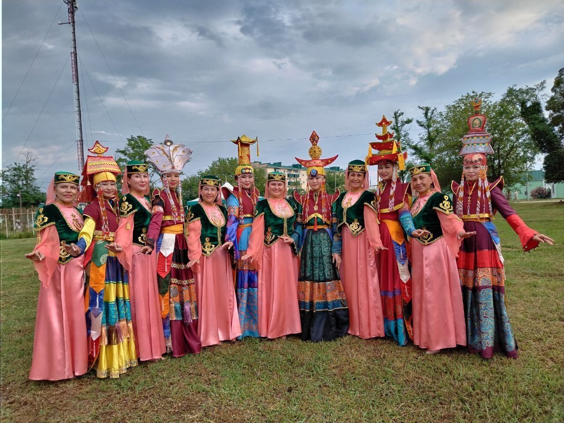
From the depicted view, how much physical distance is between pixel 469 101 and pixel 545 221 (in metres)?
13.3

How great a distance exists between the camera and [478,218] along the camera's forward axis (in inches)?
143

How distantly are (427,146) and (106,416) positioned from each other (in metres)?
29.6

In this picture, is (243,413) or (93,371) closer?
(243,413)

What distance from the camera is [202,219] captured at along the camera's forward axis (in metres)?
4.18

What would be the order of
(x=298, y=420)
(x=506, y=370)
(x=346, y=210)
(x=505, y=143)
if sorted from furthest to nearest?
1. (x=505, y=143)
2. (x=346, y=210)
3. (x=506, y=370)
4. (x=298, y=420)

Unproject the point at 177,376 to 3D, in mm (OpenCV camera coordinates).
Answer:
(-1105, 1755, 3465)

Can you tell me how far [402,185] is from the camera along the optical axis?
4145 millimetres

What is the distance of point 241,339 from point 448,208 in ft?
10.1

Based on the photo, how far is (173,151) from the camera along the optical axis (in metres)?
4.12

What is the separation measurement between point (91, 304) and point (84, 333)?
31 centimetres

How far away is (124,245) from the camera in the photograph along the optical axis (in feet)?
11.4

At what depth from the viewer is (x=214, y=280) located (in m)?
4.29

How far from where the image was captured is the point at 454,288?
145 inches

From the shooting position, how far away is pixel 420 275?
12.6 feet

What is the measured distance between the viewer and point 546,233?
1188 cm

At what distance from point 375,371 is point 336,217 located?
6.35 feet

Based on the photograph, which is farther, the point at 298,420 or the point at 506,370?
the point at 506,370

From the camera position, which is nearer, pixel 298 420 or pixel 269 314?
pixel 298 420

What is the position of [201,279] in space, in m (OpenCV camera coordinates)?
(-1.03, 0.86, 4.17)

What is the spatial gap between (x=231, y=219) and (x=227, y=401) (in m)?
2.18

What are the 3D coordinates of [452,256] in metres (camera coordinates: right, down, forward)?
(1.93, 0.51, 3.69)

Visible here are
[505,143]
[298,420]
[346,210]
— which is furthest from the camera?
[505,143]
